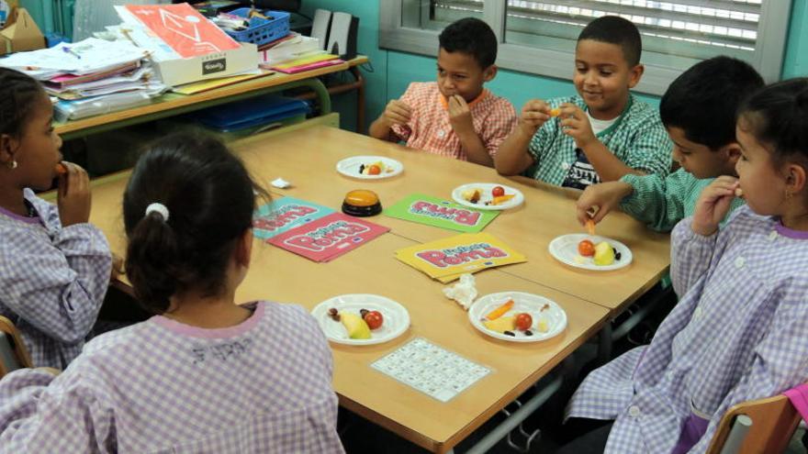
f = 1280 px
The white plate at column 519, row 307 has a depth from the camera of 228 cm.
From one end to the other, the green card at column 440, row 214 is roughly 22 cm.
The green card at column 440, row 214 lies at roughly 266 cm from the camera.
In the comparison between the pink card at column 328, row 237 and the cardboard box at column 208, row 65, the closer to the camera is the pink card.
